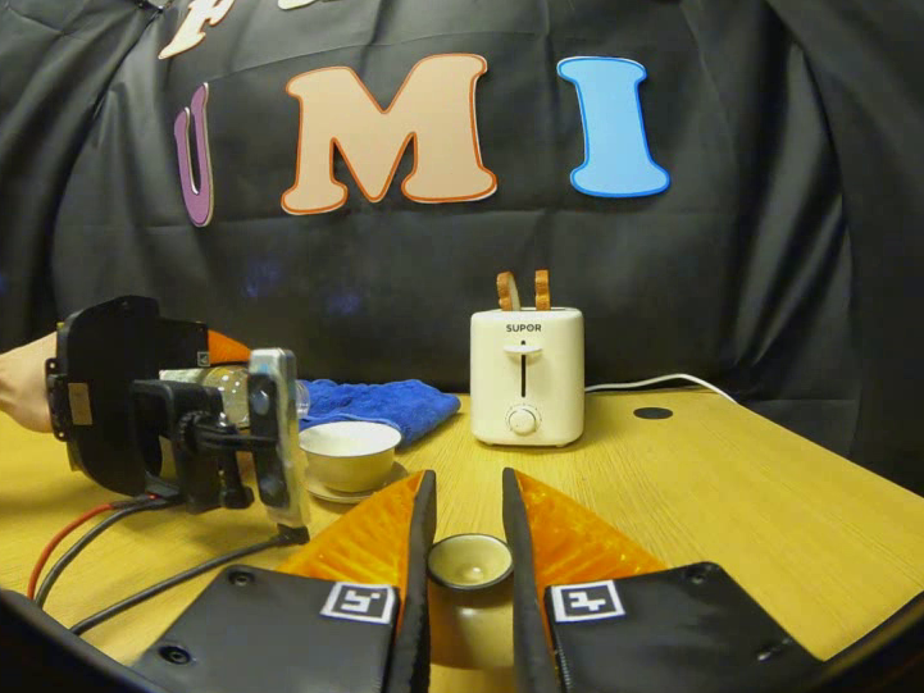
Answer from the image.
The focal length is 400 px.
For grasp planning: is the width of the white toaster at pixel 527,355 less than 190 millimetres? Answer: Yes.
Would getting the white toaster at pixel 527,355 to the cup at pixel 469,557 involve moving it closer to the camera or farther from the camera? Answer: Closer.
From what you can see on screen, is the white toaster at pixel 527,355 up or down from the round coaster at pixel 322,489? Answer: Up.
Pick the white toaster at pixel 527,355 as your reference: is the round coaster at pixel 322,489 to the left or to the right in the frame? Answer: Left.
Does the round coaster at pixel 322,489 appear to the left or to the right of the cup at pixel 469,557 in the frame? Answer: Left.
